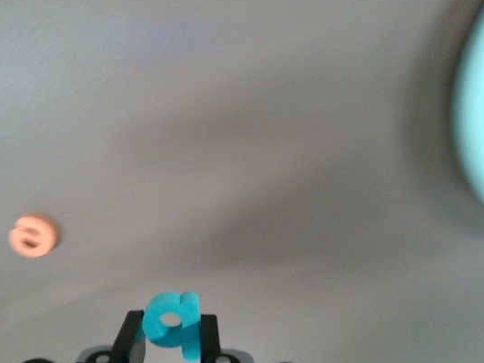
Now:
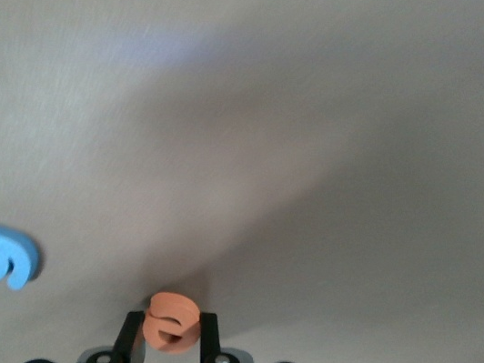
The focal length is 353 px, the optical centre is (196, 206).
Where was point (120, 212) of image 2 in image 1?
[26, 141]
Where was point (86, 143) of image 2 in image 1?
[5, 86]
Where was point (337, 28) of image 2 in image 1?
[188, 36]
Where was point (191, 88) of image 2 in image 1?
[86, 60]
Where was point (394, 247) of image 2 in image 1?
[221, 194]
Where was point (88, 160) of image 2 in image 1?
[5, 99]
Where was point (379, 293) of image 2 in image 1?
[210, 227]
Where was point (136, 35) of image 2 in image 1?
[49, 15]
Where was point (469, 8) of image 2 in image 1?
[271, 40]
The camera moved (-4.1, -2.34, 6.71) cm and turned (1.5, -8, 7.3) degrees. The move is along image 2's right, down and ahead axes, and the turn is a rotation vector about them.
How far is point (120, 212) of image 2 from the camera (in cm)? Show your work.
In image 1: (26, 141)
Lens distortion: small
Without the rotation = (26, 141) rotated by (-1.5, 8, -7.3) degrees = (78, 172)
Disparity in x = 78 - 120 = -42 px
Pixels from centre = 78 - 196 = -118 px
Depth = (focal length · move right - pixels from centre · move ahead) / disparity = (353 · (-4.1) - (-118) · 6.71) / (-42) = (-1447.3 - (-791.78)) / (-42) = -655.52 / (-42) = 15.6 cm
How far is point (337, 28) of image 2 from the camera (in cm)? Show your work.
In image 1: (188, 36)
Lens distortion: small
Without the rotation = (188, 36) rotated by (-1.5, 8, -7.3) degrees = (216, 46)
Disparity in x = 216 - 337 = -121 px
Pixels from centre = 216 - 196 = 20 px
Depth = (focal length · move right - pixels from centre · move ahead) / disparity = (353 · (-4.1) - 20 · 6.71) / (-121) = (-1447.3 - 134.2) / (-121) = -1581.5 / (-121) = 13.1 cm
